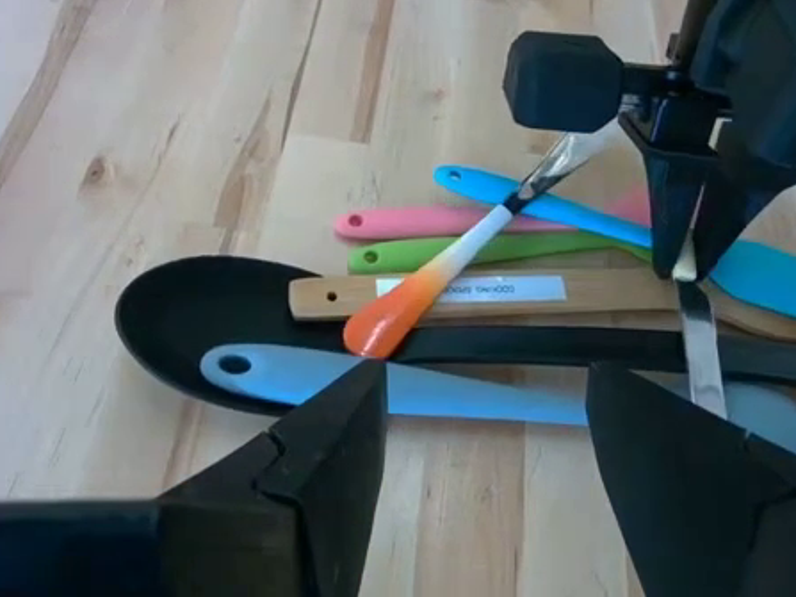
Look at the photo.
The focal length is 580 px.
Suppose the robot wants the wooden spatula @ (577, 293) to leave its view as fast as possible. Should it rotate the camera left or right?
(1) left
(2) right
1
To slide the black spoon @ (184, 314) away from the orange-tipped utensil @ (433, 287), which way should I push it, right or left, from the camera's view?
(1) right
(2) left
2
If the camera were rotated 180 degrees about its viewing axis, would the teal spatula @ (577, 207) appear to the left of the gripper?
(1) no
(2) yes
2
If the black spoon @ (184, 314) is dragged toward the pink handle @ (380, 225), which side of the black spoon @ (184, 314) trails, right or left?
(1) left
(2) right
1
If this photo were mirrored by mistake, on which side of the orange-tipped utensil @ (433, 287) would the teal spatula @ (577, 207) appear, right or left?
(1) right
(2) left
2
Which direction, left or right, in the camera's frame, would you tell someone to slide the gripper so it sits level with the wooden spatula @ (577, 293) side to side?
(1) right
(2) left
1
